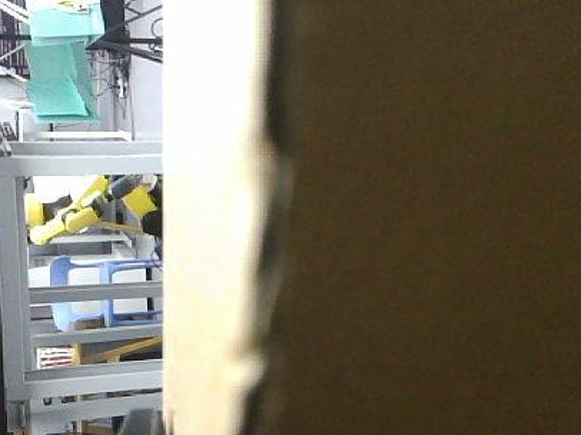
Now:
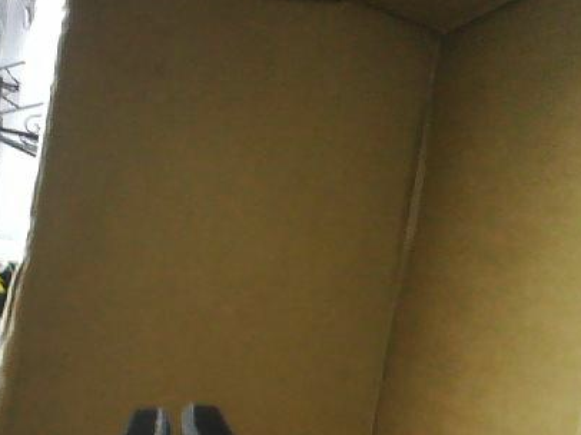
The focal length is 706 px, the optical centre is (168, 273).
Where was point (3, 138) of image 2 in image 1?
[133, 49]
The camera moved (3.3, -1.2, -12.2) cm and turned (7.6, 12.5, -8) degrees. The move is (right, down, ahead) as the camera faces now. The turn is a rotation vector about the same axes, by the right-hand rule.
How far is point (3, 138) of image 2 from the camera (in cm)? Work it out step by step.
Match in image 1: (133, 49)
Lens distortion: small
Without the rotation = (133, 49) rotated by (-7.6, -12.5, 8) degrees = (4, 130)
Disparity in y = 130 − 138 = -8 px, too small to triangulate
Depth ≈ 354.8 cm
